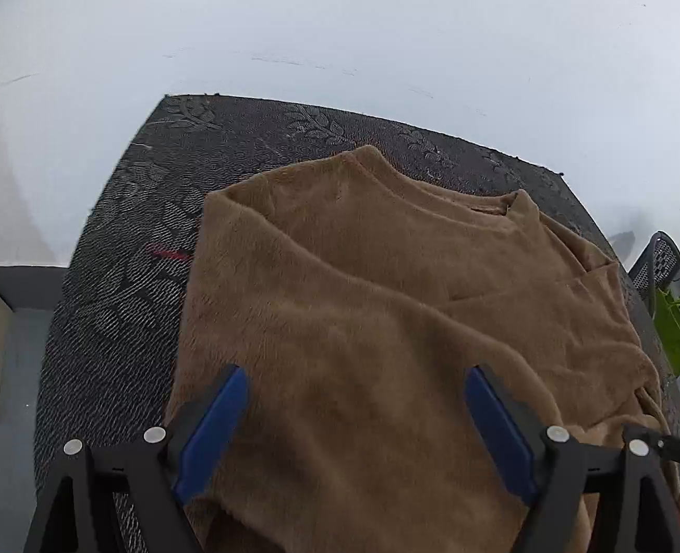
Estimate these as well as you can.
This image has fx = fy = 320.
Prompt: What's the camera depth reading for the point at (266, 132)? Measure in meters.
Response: 0.343

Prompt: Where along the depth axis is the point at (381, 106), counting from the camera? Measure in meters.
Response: 0.430

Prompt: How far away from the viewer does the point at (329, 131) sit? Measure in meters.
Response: 0.378

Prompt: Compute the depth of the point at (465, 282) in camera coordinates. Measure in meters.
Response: 0.255

